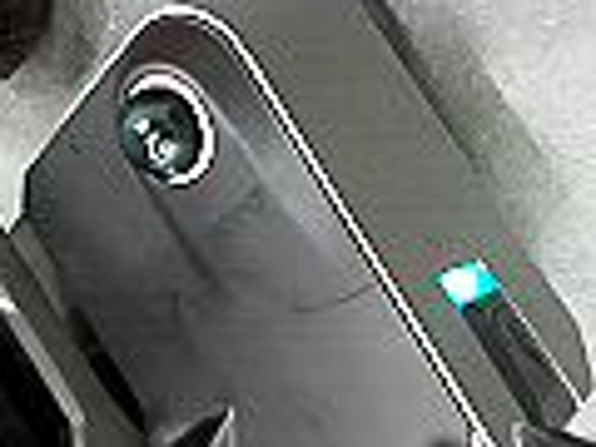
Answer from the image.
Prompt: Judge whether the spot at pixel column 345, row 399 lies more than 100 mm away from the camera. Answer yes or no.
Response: yes

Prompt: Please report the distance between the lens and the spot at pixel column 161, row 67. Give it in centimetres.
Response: 21.0 cm

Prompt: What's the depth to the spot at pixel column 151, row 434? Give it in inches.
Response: 12.1 in

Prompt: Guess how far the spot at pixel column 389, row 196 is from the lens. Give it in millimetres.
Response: 213 mm

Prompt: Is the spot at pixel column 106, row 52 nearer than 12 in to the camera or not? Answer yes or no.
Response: no

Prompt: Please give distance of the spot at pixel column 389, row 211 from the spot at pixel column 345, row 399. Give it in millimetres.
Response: 97 mm

